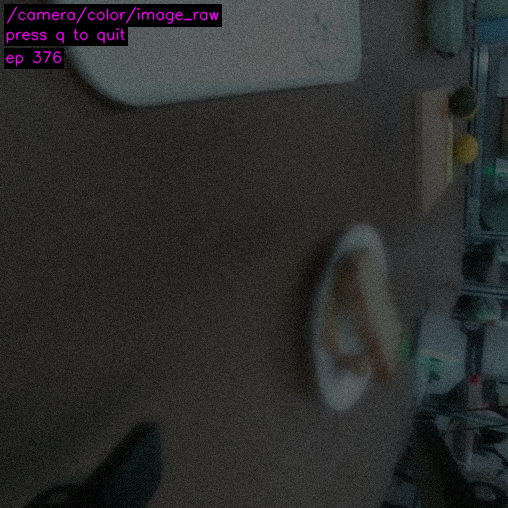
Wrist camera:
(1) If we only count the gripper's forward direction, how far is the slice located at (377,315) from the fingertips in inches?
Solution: approx. 12.8 in
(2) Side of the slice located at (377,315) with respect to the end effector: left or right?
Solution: right
